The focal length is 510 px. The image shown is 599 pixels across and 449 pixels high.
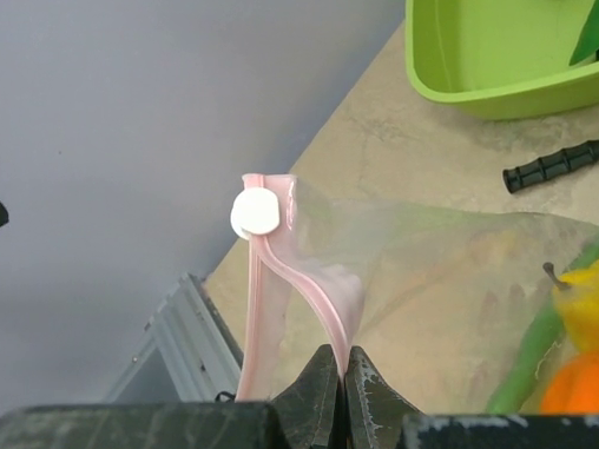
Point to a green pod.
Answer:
(537,343)

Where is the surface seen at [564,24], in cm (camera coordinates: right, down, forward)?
(24.6, -18.7, 45.2)

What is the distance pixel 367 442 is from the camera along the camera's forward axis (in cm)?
7.4

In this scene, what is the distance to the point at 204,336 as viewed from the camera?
638 millimetres

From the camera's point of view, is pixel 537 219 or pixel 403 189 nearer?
pixel 537 219

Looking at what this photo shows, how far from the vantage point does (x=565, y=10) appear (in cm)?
45.6

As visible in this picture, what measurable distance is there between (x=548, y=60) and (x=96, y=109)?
443 mm

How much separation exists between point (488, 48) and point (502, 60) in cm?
2.4

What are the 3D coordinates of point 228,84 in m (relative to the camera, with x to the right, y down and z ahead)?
(-0.078, -0.157, 0.583)

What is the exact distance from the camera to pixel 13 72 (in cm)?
48.6

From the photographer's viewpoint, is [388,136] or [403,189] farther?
[388,136]

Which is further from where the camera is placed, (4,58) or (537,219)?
(4,58)

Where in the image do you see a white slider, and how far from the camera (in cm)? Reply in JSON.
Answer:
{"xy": [255, 213], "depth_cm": 15.9}

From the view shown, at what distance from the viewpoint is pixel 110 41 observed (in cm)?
50.8

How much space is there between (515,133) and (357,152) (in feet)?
0.595

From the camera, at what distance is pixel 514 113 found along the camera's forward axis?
1.396ft

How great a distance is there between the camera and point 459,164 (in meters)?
0.481

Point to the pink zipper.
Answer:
(307,278)

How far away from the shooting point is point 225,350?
23.73 inches

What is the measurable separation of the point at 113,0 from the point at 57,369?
0.460 m
